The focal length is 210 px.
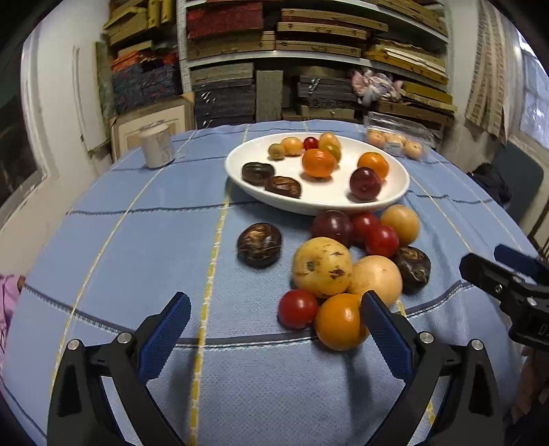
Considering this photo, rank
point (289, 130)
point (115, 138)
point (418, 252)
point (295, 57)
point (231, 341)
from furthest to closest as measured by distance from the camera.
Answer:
point (115, 138) > point (295, 57) > point (289, 130) > point (418, 252) > point (231, 341)

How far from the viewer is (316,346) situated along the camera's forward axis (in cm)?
13.0

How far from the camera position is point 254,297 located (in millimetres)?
160

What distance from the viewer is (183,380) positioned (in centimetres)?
10.8

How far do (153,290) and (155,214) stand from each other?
123 millimetres

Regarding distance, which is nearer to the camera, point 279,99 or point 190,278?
point 190,278

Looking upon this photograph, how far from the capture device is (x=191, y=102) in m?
1.038

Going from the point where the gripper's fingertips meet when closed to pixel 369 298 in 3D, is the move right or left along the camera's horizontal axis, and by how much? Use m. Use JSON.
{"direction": "right", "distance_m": 0.051}

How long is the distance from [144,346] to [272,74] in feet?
4.624

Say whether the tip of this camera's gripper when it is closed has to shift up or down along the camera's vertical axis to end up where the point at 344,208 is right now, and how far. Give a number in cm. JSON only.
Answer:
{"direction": "up", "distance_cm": 5.8}

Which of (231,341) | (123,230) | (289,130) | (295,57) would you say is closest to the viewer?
(231,341)

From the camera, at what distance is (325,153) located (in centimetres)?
26.0

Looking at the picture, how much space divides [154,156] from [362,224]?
1.256ft

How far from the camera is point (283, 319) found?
131 millimetres

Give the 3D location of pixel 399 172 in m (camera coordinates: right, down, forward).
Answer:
(0.180, -0.089, 0.259)

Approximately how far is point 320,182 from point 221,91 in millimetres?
1204

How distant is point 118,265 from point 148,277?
0.169ft

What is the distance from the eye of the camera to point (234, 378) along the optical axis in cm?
11.3

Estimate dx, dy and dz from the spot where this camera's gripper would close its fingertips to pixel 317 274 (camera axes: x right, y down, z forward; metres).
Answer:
(0.028, -0.008, 0.003)

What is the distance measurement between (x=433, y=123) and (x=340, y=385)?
5.776 feet

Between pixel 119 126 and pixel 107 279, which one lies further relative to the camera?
pixel 119 126

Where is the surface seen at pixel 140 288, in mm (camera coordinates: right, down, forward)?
(-125, 51, 163)

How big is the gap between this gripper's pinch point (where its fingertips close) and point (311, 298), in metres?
0.025

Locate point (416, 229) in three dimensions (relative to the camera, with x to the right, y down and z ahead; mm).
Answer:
(134, -4, 169)

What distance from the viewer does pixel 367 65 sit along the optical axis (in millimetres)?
935

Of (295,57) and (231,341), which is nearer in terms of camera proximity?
(231,341)

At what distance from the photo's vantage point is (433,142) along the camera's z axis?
0.342 m
